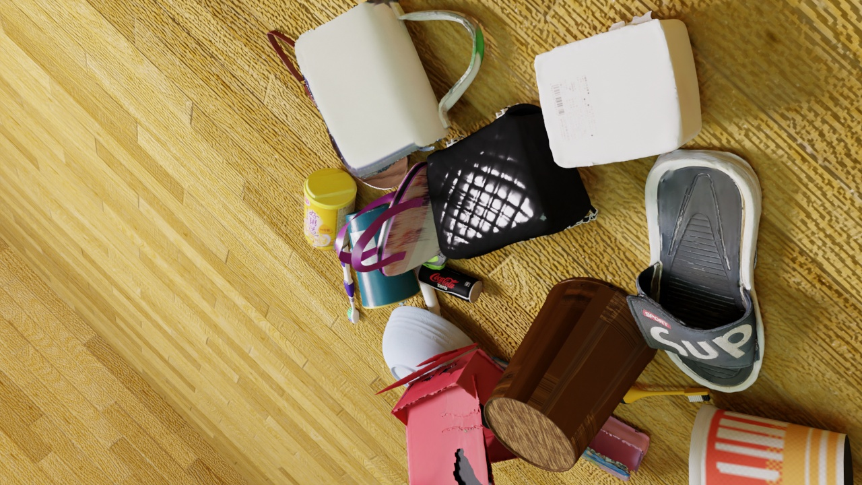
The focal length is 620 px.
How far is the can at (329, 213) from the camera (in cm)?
82.8
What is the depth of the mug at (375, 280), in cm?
79.3
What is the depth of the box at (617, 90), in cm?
49.1
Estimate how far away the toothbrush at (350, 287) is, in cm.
97.0
